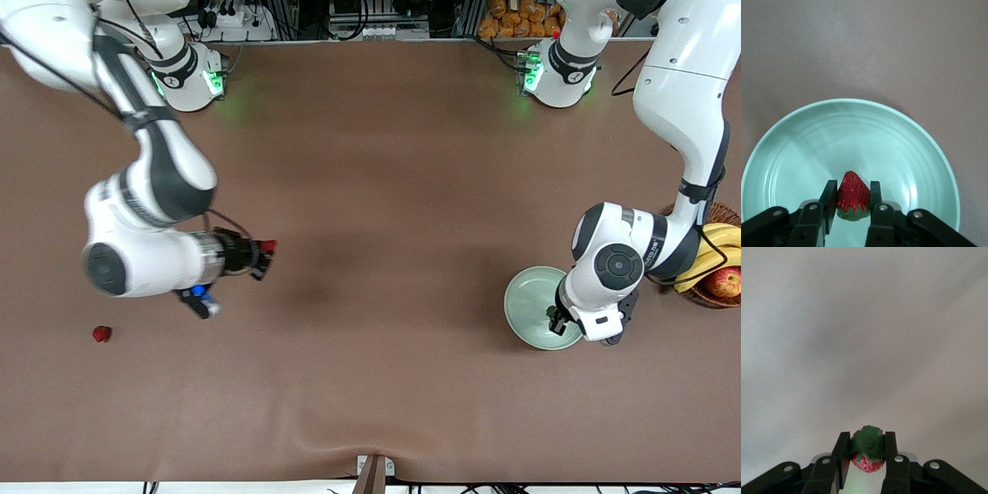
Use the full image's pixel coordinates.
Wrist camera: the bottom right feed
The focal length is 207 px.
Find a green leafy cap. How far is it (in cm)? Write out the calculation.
Position in the image: (867, 449)
Edges: (868, 425), (868, 460)
Apparent span = 460 - 425 = 35 px
Physical span ≈ 2.6 cm
Depth = focal length * physical span / apparent span = 207 * 2.6 / 35 = 15.4 cm
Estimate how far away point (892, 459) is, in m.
0.116
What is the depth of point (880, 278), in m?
0.280
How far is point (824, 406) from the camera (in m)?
0.419
